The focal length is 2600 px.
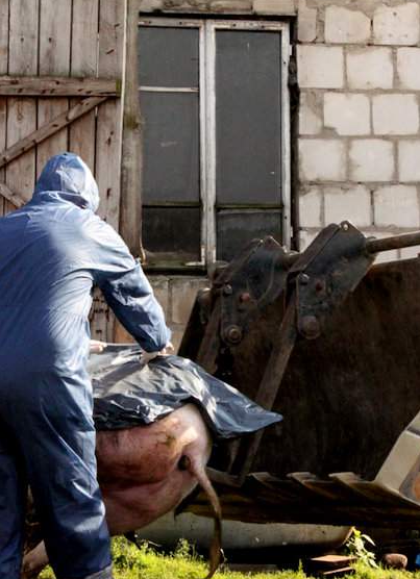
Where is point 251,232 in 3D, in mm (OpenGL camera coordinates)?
(285, 388, -17774)

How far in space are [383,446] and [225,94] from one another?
647cm

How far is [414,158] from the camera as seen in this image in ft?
59.0

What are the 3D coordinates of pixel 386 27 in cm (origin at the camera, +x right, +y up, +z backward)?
(122, 181, -1805)

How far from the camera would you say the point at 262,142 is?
18049 millimetres

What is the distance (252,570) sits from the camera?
14559 millimetres

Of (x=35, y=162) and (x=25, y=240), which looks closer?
(x=25, y=240)

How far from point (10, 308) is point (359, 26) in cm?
921

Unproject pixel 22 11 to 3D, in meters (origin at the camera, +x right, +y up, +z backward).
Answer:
(-1.11, 1.64, -15.41)

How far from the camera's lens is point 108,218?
49.6 ft

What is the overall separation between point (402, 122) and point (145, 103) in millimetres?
1781

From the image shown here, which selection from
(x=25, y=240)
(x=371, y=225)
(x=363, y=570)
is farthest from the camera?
(x=371, y=225)

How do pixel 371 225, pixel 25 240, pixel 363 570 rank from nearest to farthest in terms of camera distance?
pixel 25 240, pixel 363 570, pixel 371 225

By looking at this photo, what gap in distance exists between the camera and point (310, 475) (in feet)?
33.9

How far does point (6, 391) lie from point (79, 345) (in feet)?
1.30

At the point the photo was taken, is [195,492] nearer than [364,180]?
Yes

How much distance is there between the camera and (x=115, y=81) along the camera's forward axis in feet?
49.8

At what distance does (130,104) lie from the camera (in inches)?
619

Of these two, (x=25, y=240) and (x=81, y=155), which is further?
(x=81, y=155)

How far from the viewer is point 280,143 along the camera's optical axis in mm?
18033

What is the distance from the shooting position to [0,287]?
30.3ft

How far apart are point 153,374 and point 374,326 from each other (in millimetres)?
2168

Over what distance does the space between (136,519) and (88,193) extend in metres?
1.27
